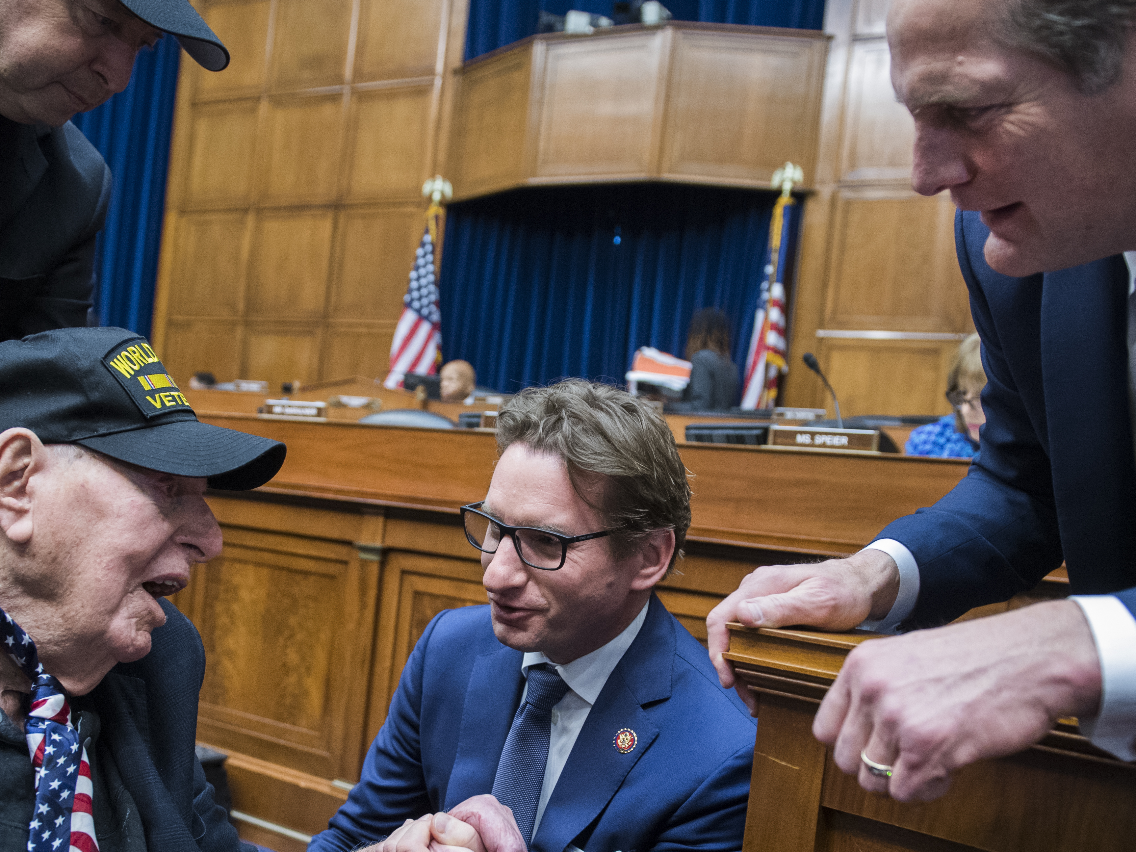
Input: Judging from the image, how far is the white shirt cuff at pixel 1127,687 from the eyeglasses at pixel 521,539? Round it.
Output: ~0.9 meters
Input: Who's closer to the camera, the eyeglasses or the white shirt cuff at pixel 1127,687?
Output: The white shirt cuff
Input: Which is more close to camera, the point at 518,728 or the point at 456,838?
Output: The point at 456,838
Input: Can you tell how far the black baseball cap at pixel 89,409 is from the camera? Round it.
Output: ~1.2 meters
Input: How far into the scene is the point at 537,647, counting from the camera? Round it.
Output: ~1.7 meters
